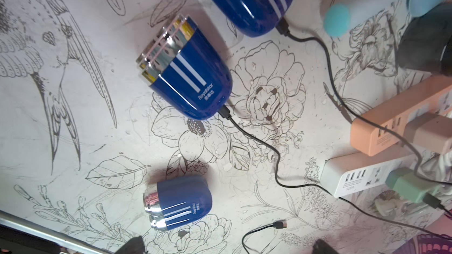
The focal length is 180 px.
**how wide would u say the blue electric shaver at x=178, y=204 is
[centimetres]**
6.6

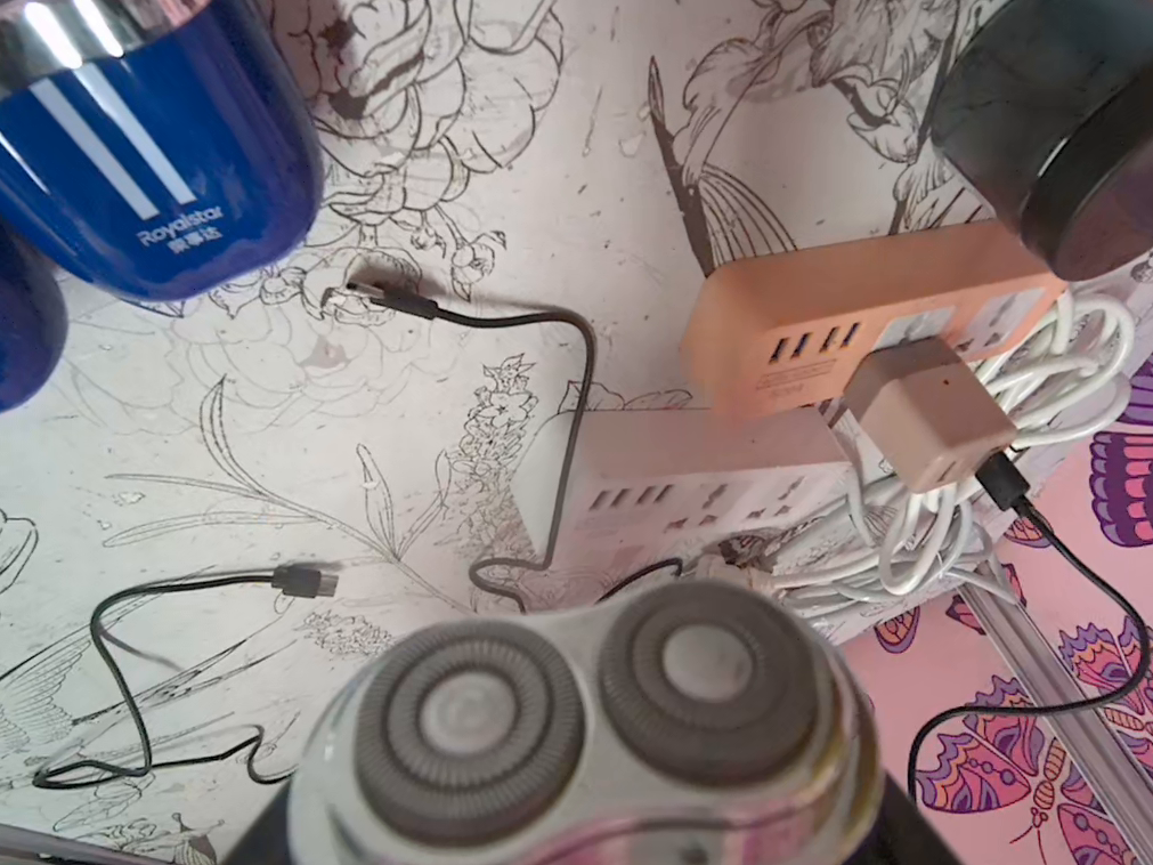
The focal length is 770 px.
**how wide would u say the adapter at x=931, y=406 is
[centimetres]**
4.5

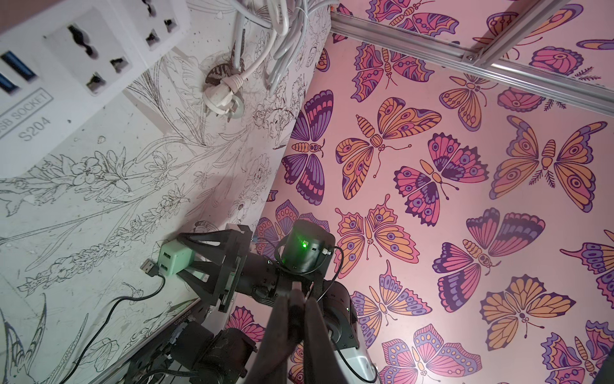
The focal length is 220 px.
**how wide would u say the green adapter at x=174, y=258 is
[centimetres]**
4.3

